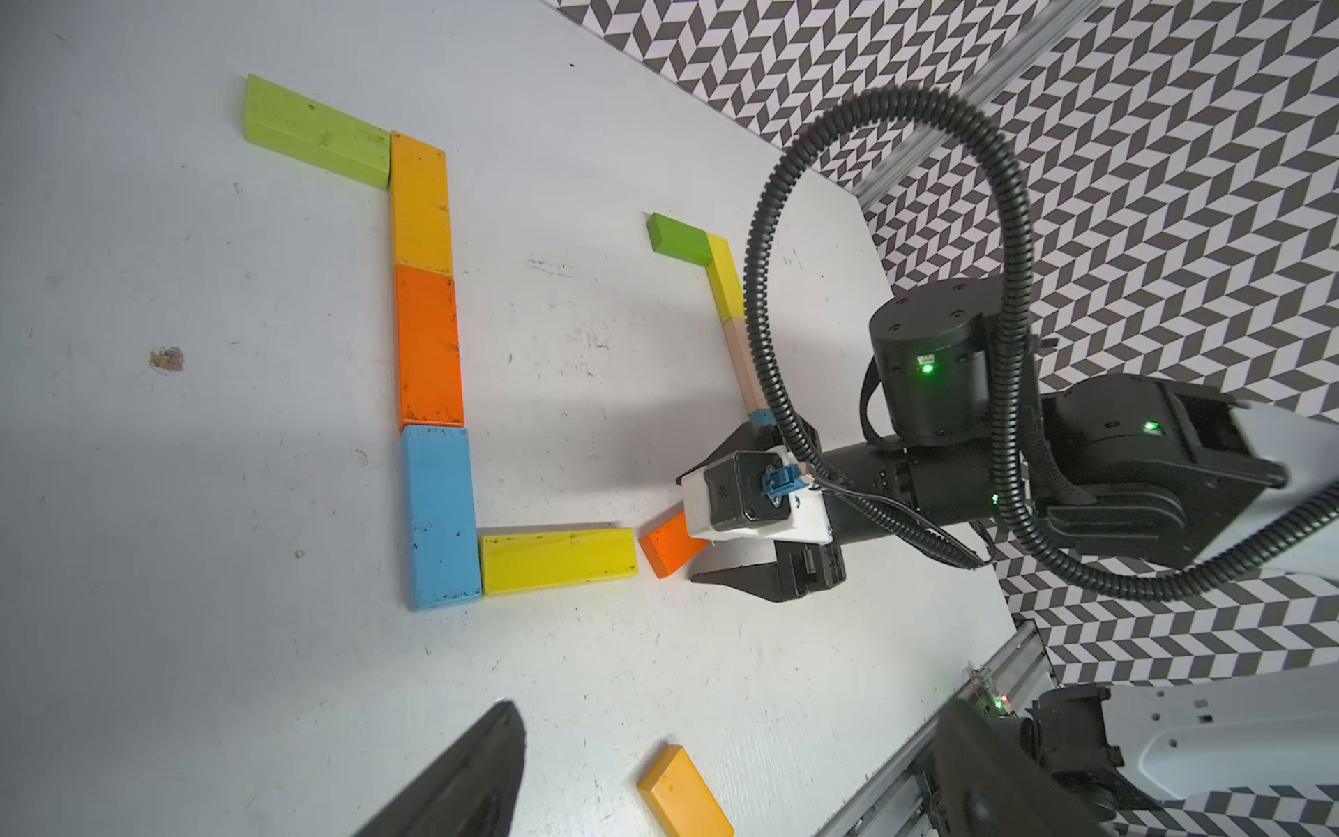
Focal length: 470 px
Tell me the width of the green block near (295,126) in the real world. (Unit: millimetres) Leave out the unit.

33

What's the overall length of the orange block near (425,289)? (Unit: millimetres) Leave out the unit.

88

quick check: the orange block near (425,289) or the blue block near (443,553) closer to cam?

blue block

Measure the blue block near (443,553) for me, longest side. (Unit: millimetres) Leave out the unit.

84

